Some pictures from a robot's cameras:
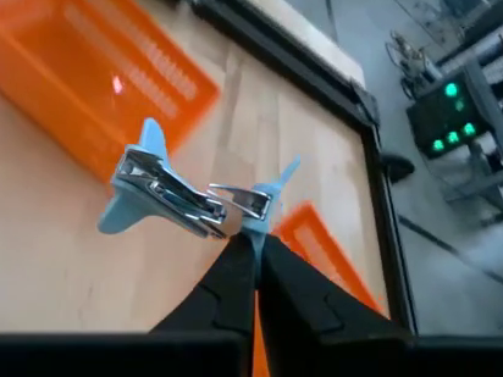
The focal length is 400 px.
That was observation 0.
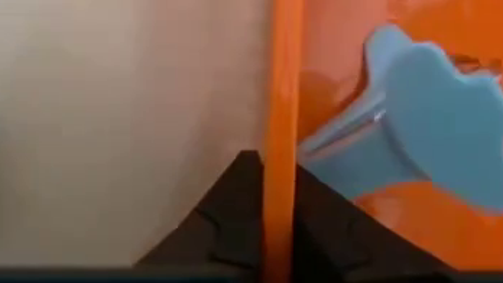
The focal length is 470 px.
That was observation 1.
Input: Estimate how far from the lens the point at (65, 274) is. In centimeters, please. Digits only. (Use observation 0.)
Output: 22.9
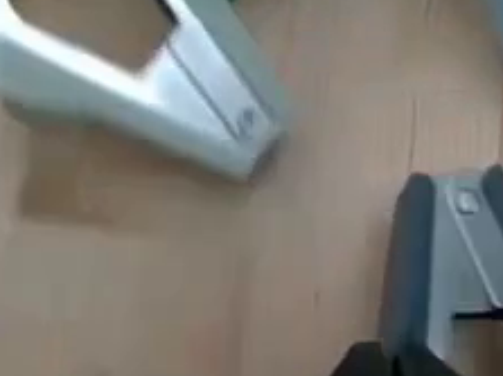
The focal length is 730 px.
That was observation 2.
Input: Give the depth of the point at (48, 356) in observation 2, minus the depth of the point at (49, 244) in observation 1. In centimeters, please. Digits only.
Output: 3.4
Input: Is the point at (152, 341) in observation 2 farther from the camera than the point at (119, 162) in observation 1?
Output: yes
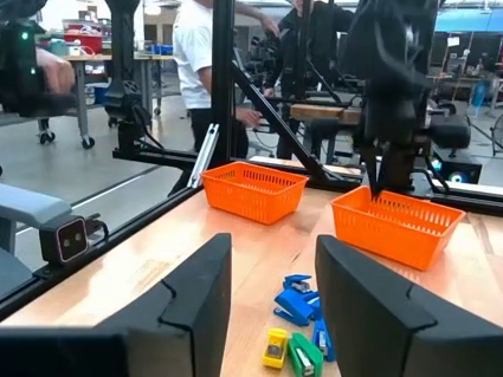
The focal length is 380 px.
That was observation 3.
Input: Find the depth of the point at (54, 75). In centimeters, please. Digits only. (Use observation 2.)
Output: 13.5
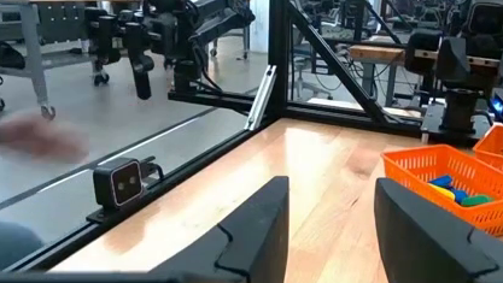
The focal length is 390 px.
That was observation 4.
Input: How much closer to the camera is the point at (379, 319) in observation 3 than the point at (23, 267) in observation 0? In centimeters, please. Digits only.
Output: 14.6
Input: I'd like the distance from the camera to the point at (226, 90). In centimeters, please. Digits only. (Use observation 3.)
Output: 80.8
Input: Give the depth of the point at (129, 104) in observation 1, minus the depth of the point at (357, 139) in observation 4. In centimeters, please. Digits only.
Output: -57.3
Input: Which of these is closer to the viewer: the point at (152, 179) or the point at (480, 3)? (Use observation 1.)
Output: point at (152, 179)
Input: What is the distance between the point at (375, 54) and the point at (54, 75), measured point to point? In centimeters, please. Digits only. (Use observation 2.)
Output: 6.6
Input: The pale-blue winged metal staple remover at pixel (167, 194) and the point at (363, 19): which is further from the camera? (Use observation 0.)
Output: point at (363, 19)
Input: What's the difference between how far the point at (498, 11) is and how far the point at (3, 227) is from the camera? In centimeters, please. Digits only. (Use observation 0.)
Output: 327.8
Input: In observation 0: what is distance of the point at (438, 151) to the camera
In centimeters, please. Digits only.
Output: 325.1
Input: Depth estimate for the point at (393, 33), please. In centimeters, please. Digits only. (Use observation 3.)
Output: 42.5
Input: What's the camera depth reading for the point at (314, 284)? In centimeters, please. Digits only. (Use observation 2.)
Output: 14.7
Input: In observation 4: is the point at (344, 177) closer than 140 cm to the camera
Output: yes
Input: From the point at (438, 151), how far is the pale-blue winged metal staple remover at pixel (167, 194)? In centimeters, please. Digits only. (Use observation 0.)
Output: 349.0
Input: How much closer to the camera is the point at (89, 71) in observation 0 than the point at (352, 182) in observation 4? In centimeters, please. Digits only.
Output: 23.2
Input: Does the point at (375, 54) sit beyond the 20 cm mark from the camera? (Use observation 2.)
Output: no
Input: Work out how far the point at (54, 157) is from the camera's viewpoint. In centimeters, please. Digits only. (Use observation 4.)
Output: 248.9
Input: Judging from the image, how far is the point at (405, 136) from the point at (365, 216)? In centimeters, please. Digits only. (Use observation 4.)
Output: 30.9
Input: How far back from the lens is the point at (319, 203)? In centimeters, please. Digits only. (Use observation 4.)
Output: 48.7
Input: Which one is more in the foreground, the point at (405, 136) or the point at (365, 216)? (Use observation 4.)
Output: point at (365, 216)
